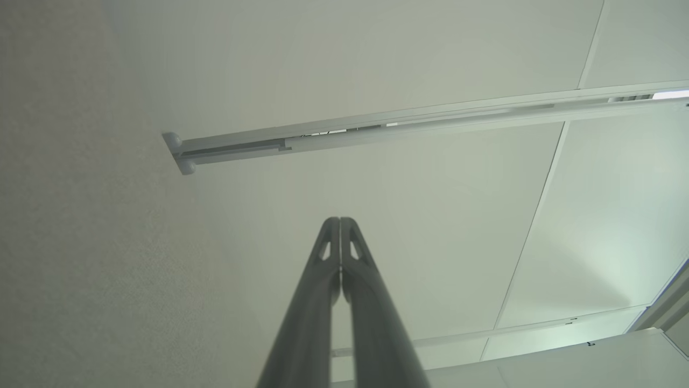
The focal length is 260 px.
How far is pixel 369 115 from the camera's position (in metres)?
0.60

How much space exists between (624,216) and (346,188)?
879 mm

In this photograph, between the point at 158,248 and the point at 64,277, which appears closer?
the point at 64,277

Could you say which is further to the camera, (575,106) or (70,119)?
(575,106)

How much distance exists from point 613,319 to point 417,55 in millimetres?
1461

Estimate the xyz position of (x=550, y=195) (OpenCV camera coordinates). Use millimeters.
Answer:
(590, 22, 736)

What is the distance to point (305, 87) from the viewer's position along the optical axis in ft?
1.87

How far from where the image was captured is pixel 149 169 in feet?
1.08

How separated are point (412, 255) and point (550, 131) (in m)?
0.51

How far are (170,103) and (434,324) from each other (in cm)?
116.4

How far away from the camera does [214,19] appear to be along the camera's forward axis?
0.49 meters

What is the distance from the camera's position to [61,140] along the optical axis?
214mm

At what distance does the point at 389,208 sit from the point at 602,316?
114.7 cm

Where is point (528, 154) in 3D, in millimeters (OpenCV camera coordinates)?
(475, -83, 666)

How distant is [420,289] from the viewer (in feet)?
3.11

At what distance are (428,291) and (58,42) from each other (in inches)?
41.45

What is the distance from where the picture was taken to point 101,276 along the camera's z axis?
0.23 metres

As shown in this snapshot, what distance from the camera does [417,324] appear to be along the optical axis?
1.06 m

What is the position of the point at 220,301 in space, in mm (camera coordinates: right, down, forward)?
(-212, 199, 458)

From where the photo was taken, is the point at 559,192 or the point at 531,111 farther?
the point at 559,192

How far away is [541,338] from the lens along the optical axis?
3.765ft

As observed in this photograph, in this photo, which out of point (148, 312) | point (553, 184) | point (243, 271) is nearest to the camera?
point (148, 312)

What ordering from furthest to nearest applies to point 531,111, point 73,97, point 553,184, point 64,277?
point 553,184
point 531,111
point 73,97
point 64,277
